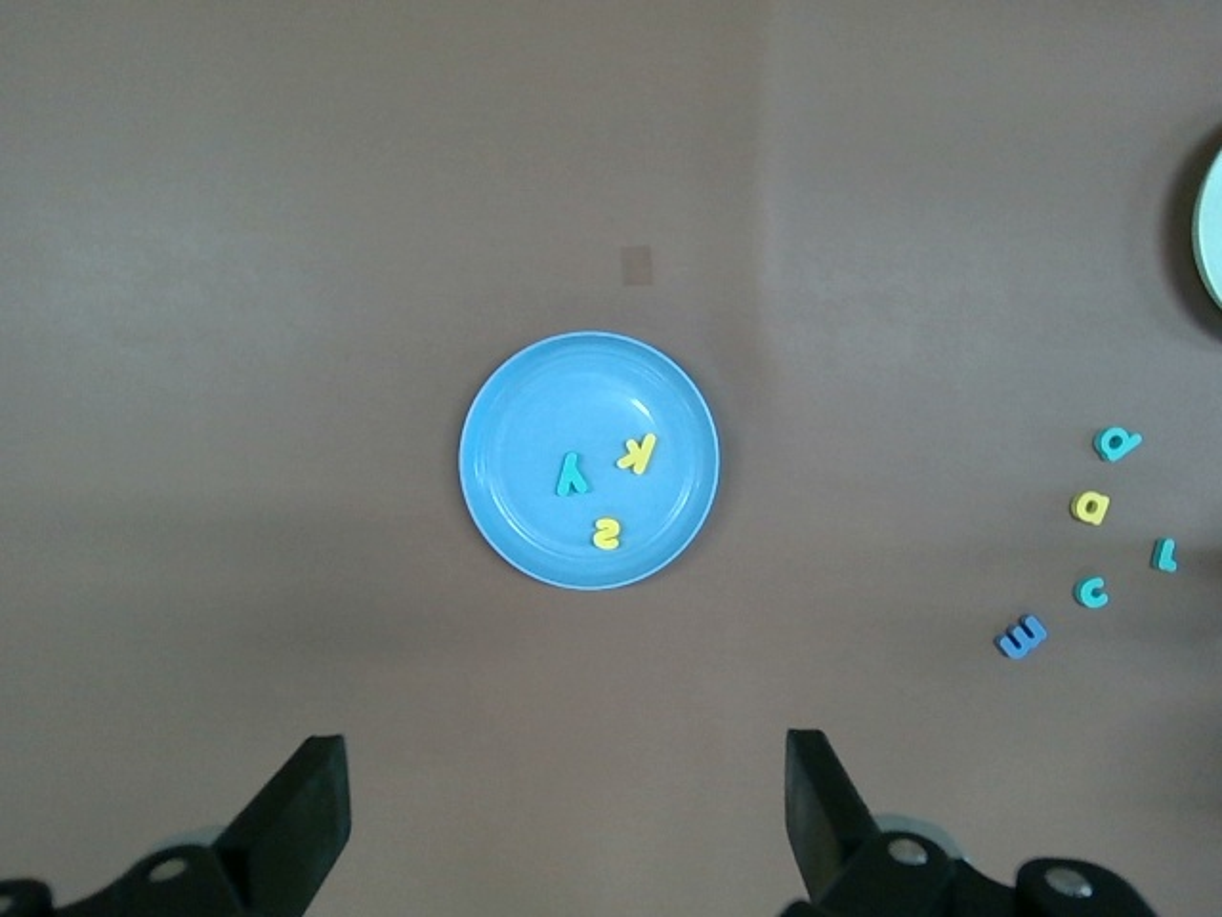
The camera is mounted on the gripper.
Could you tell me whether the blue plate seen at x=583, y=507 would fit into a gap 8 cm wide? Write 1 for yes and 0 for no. 0
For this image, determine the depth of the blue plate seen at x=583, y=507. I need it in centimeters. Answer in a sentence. In camera coordinates, the blue plate seen at x=583, y=507 has a depth of 58.9 cm.
